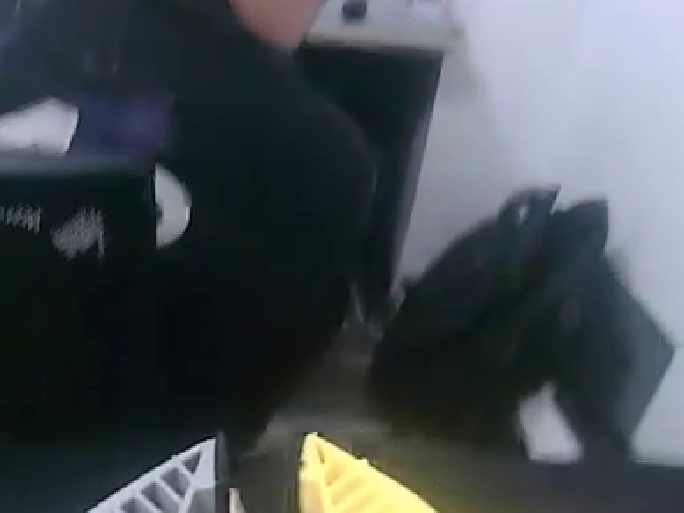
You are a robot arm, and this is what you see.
### Quick one: depth of pixel (443, 127)? Reply in plain English.
Roughly 5.3 feet from the viewpoint.

### is the camera less than 2 feet away from pixel (181, 39)
yes

### Which one is farther, camera-wise: pixel (653, 65) or pixel (401, 46)? Reply in plain English.
Pixel (401, 46), it's more distant.

### how far away is pixel (438, 21) from the camera in this shot
Reply in plain English.
That's 4.9 feet.

### How far off is pixel (679, 102) from whoever took this picture? Reply in plain English.
Looks like 3.8 feet.

